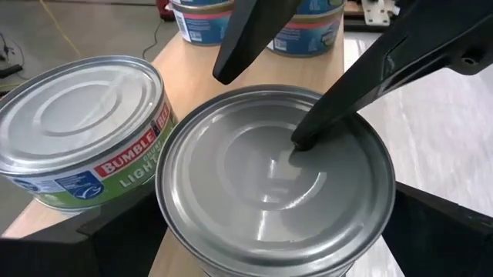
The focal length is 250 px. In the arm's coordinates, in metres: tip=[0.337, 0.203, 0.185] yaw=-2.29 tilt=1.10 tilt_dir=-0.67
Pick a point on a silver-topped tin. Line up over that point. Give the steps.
Silver-topped tin: at (269, 169)
Where the gripper would land: (271, 184)
Error right in the picture ≈ -0.001 m
Error up in the picture ≈ -0.002 m
Picture right, in the arm's axes = (cos(yaw), sin(yaw)) = (cos(-2.29), sin(-2.29)) = (-0.659, -0.752)
Picture up, in the arm's axes = (-sin(yaw), cos(yaw)) = (0.752, -0.659)
Move = error right · picture right + error up · picture up = -0.001 · (-0.659, -0.752) + (-0.002) · (0.752, -0.659) = (-0.001, 0.002) m
New position = tip + move = (0.337, 0.203) + (-0.001, 0.002) = (0.336, 0.205) m
Distance to move = √((-0.001)² + 0.002²) = 0.002 m
Lined up already (within 0.02 m)? 0.002 < 0.02, so yes
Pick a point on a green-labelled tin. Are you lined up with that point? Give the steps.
Green-labelled tin: at (81, 126)
Where the gripper would land: (271, 184)
Error right in the picture ≈ -0.086 m
Error up in the picture ≈ 0.023 m
Picture right, in the arm's axes = (cos(yaw), sin(yaw)) = (cos(-2.29), sin(-2.29)) = (-0.659, -0.752)
Picture up, in the arm's axes = (-sin(yaw), cos(yaw)) = (0.752, -0.659)
Move = error right · picture right + error up · picture up = -0.086 · (-0.659, -0.752) + 0.023 · (0.752, -0.659) = (0.074, 0.050) m
New position = tip + move = (0.337, 0.203) + (0.074, 0.050) = (0.411, 0.253) m
Distance to move = √(0.074² + 0.050²) = 0.089 m
Lined up (within 0.02 m)? 0.089 ≥ 0.02, so no
